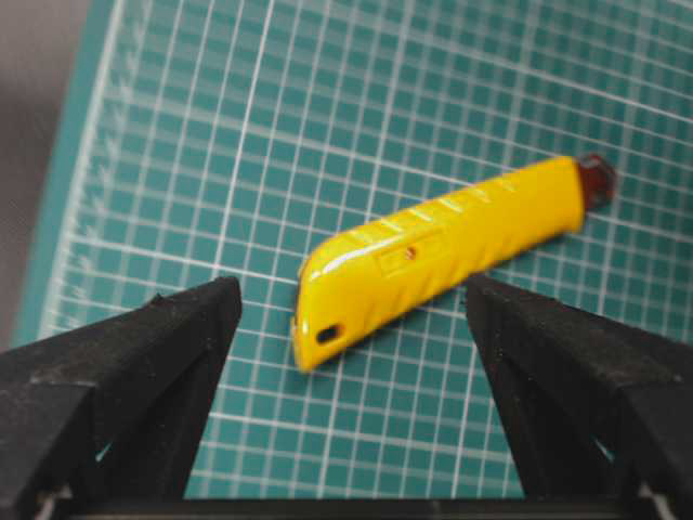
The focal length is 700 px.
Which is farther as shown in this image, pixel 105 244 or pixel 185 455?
pixel 105 244

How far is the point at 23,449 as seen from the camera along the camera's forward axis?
0.255 ft

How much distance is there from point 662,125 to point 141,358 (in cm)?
25.0

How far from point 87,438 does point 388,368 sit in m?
0.18

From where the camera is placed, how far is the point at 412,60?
10.27 inches

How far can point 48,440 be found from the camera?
0.255 ft

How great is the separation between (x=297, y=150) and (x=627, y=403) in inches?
7.24

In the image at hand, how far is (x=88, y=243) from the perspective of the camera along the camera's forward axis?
23.4cm

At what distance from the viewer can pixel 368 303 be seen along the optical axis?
0.794 ft

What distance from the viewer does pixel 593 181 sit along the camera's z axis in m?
0.27

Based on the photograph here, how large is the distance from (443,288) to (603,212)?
0.247 feet

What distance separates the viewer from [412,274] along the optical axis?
0.25 m

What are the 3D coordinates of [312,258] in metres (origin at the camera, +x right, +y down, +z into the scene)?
(-0.010, -0.004, 0.244)

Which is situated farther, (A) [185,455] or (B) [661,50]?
(B) [661,50]

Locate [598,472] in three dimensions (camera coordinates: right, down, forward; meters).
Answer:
(0.042, 0.034, 0.117)

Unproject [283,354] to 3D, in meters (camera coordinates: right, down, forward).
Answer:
(-0.021, 0.030, 0.249)

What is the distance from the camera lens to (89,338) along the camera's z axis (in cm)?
10.4

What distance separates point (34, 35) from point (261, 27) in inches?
2.99

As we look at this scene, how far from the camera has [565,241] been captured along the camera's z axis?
10.68 inches

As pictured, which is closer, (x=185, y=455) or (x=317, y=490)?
(x=185, y=455)

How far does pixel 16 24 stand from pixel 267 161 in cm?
9.4
